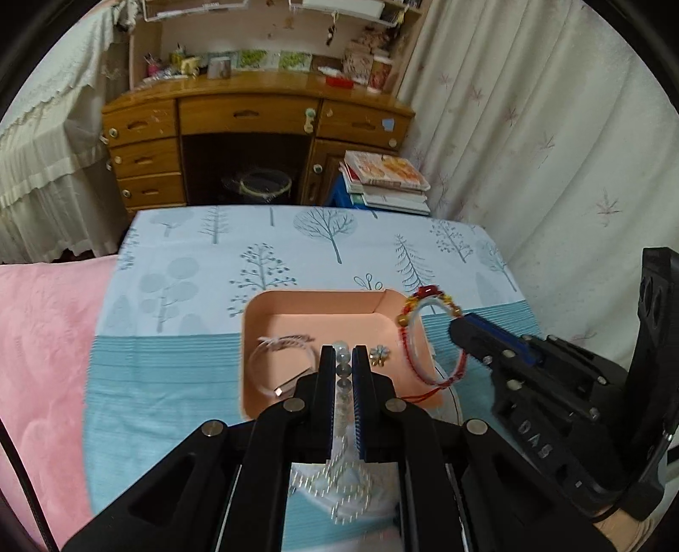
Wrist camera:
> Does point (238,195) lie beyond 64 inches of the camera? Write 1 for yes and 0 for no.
0
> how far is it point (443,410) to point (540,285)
Approx. 14.7 inches.
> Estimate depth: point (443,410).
Approx. 9.8 inches.
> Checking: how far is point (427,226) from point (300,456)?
Approx. 17.5 inches.
